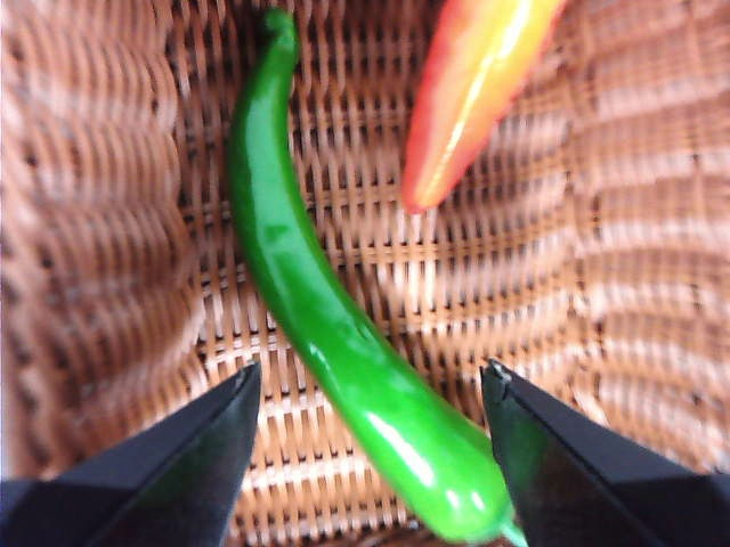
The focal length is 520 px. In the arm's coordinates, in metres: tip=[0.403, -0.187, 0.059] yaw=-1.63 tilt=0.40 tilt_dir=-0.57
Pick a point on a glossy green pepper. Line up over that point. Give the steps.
Glossy green pepper: at (331, 331)
Going straight down, the gripper lands at: (364, 369)
Offset right in the picture ≈ -0.009 m
Offset up in the picture ≈ 0.011 m
Picture right, in the arm's axes = (cos(yaw), sin(yaw)) = (cos(-1.63), sin(-1.63)) = (-0.059, -0.998)
Picture up, in the arm's axes = (-sin(yaw), cos(yaw)) = (0.998, -0.059)
Move = offset right · picture right + offset up · picture up = -0.009 · (-0.059, -0.998) + 0.011 · (0.998, -0.059) = (0.012, 0.008) m
Target = tip + move = (0.403, -0.187) + (0.012, 0.008) = (0.415, -0.179) m
Distance to move = √(0.012² + 0.008²) = 0.014 m
Already lined up (within 0.02 m)? 0.014 < 0.02, so yes
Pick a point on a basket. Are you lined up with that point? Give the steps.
Basket: at (103, 228)
Going straight down, the gripper lands at: (364, 369)
Offset right in the picture ≈ -0.065 m
Offset up in the picture ≈ 0.038 m
Picture right, in the arm's axes = (cos(yaw), sin(yaw)) = (cos(-1.63), sin(-1.63)) = (-0.059, -0.998)
Picture up, in the arm's axes = (-sin(yaw), cos(yaw)) = (0.998, -0.059)
Move = offset right · picture right + offset up · picture up = -0.065 · (-0.059, -0.998) + 0.038 · (0.998, -0.059) = (0.042, 0.063) m
Target = tip + move = (0.403, -0.187) + (0.042, 0.063) = (0.445, -0.124) m
Distance to move = √(0.042² + 0.063²) = 0.076 m
Lined up (within 0.02 m)? 0.076 ≥ 0.02, so no
